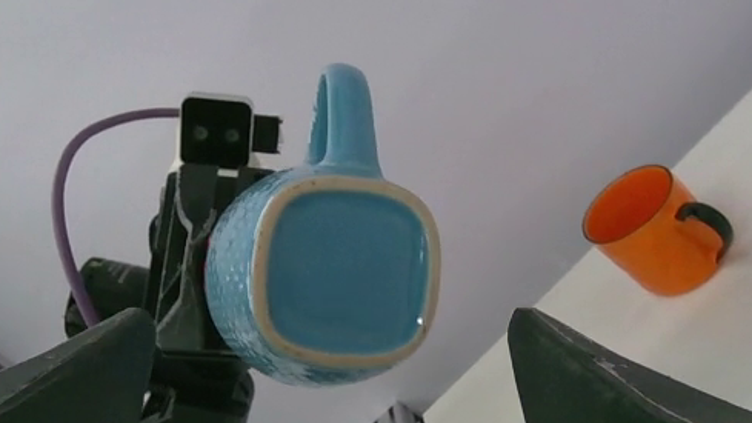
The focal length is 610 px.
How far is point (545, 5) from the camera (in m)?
0.647
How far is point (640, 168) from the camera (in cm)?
53.7
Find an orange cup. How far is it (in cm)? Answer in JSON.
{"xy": [648, 225], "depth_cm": 48.2}
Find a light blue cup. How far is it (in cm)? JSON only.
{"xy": [323, 260], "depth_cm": 15.2}
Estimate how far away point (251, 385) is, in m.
0.416
